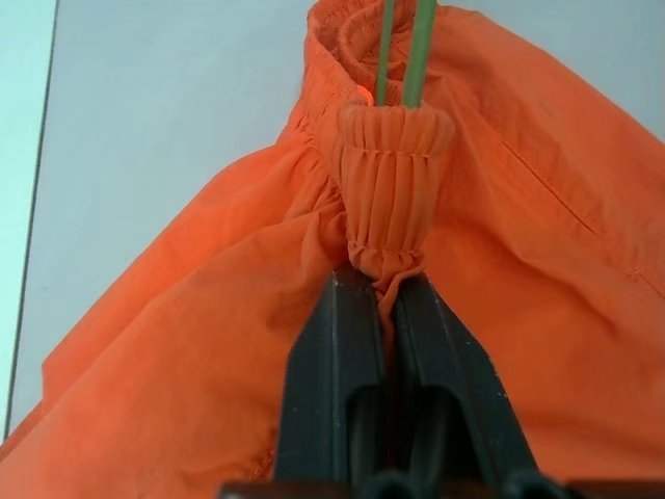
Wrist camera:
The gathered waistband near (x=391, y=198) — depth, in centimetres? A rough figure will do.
roughly 7 centimetres
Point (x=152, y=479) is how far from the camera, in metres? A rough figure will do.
roughly 0.08 metres
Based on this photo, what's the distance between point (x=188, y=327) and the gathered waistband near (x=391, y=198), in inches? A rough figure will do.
roughly 2 inches
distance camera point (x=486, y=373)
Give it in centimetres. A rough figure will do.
roughly 6 centimetres
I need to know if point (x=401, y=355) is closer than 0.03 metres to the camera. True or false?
false
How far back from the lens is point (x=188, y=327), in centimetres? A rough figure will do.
roughly 9 centimetres
